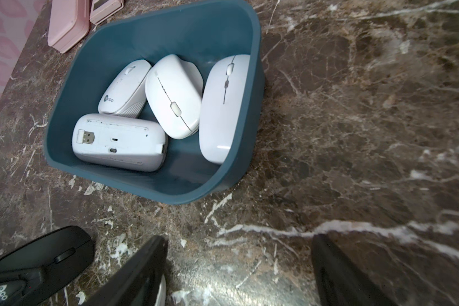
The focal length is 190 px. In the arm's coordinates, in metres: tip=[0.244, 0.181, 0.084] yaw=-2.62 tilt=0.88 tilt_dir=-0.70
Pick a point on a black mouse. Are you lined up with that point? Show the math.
Black mouse: at (43, 257)
Spot straight below the gripper: (269, 233)
Gap right in the image ≈ -0.218 m
Gap up in the image ≈ -0.026 m
Image right, in the arm's axes = (cos(yaw), sin(yaw)) = (cos(-2.62), sin(-2.62)) = (-0.867, -0.498)
Image up, in the arm's axes = (-sin(yaw), cos(yaw)) = (0.498, -0.867)
Move = gap right · image right + gap up · image up = -0.218 · (-0.867, -0.498) + (-0.026) · (0.498, -0.867) = (0.176, 0.131) m
New position = tip + move = (0.244, 0.181) + (0.176, 0.131) = (0.420, 0.312) m
Distance to move = √(0.176² + 0.131²) = 0.219 m
Lined up (within 0.02 m)? 0.219 ≥ 0.02, so no
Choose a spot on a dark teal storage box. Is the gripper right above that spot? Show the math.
Dark teal storage box: at (173, 28)
Spot straight below the gripper: (269, 233)
Gap right in the image ≈ -0.082 m
Gap up in the image ≈ 0.189 m
Image right, in the arm's axes = (cos(yaw), sin(yaw)) = (cos(-2.62), sin(-2.62)) = (-0.867, -0.498)
Image up, in the arm's axes = (-sin(yaw), cos(yaw)) = (0.498, -0.867)
Move = gap right · image right + gap up · image up = -0.082 · (-0.867, -0.498) + 0.189 · (0.498, -0.867) = (0.165, -0.123) m
New position = tip + move = (0.244, 0.181) + (0.165, -0.123) = (0.409, 0.058) m
Distance to move = √(0.165² + (-0.123)²) = 0.206 m
Lined up (within 0.02 m)? 0.206 ≥ 0.02, so no
